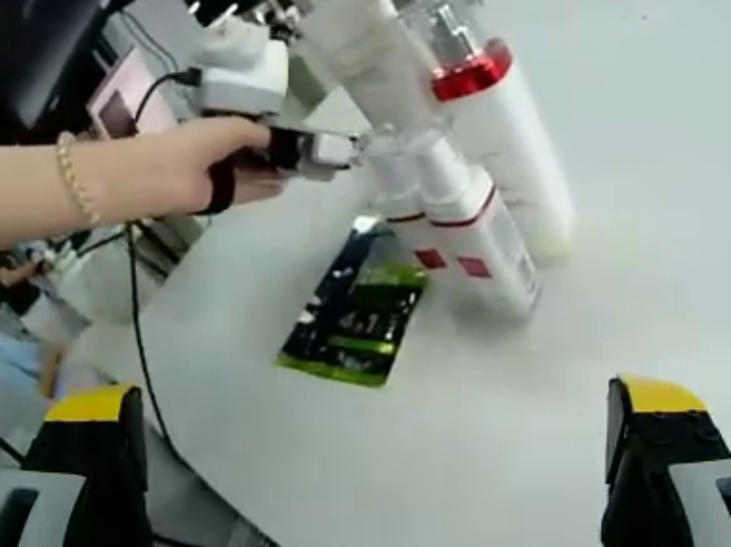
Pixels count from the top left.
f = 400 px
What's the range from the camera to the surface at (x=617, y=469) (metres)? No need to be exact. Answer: ~0.07 m.
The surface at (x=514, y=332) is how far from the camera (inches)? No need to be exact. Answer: ~8 in.
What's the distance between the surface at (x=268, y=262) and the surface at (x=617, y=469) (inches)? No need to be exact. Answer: ~17 in.
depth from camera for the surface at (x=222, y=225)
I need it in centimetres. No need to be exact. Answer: ~67 cm.
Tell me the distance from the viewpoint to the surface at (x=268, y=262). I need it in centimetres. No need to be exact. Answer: ~46 cm.
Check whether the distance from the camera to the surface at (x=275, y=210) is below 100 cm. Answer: Yes.
